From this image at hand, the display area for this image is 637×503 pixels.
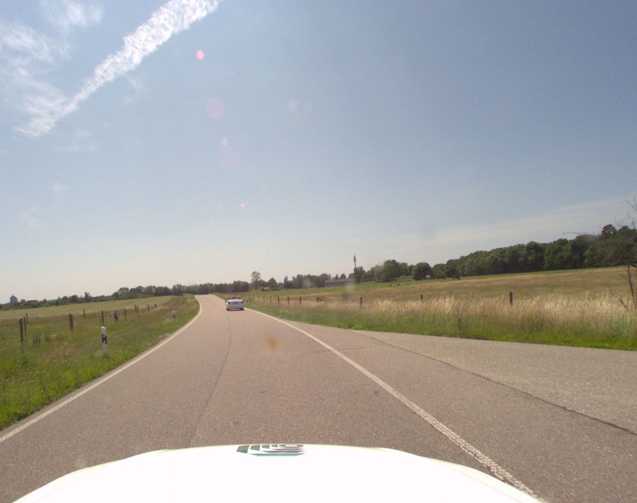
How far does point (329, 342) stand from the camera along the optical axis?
1234 centimetres

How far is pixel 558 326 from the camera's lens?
37.6 ft

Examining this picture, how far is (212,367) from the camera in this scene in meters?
8.52

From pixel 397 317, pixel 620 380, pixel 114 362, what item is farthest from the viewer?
pixel 397 317

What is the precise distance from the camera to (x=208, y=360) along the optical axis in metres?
9.57

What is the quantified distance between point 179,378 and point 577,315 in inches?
404

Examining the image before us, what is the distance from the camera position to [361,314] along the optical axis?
18866mm

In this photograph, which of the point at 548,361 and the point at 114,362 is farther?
the point at 114,362

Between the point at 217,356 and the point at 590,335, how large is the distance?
915cm

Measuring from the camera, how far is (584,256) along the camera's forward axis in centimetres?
1253

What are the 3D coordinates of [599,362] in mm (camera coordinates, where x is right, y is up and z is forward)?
(5227, -2110, 8349)

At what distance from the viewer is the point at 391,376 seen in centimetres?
726

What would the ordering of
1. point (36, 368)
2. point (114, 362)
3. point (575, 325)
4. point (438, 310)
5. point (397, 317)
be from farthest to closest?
point (397, 317) → point (438, 310) → point (575, 325) → point (114, 362) → point (36, 368)

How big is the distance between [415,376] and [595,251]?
869 cm

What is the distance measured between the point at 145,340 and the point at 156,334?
3.07 m

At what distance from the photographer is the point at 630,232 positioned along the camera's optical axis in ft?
42.3

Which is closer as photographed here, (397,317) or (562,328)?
(562,328)

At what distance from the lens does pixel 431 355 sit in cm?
973

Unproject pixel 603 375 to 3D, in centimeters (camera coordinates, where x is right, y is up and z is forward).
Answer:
(462, -205, 728)

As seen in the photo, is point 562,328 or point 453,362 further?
point 562,328

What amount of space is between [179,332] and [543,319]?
1519 centimetres

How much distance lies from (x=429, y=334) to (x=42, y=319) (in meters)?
55.0

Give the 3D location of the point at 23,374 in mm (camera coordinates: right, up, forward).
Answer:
(-6632, -2709, 8184)
